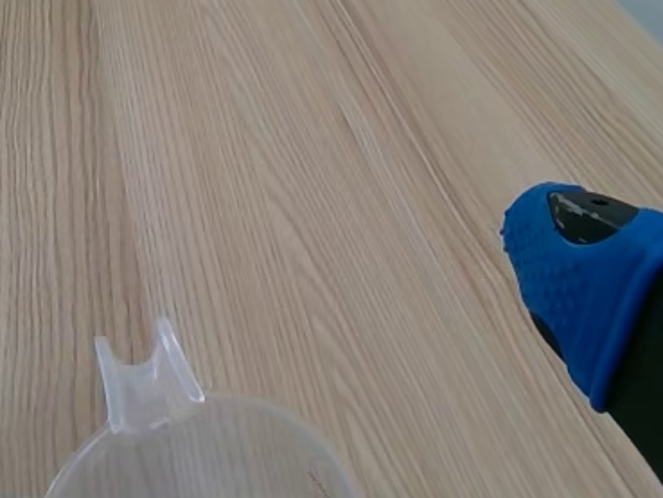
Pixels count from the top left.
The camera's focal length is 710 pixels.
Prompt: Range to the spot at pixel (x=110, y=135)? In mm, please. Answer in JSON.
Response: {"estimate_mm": 423}

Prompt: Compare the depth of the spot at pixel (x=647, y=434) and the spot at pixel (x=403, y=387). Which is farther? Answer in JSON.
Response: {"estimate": "spot at pixel (x=403, y=387)"}

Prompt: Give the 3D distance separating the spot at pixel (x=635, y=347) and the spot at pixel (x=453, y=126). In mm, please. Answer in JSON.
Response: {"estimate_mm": 366}

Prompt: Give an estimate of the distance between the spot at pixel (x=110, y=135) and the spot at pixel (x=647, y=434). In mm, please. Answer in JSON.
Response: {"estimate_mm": 384}

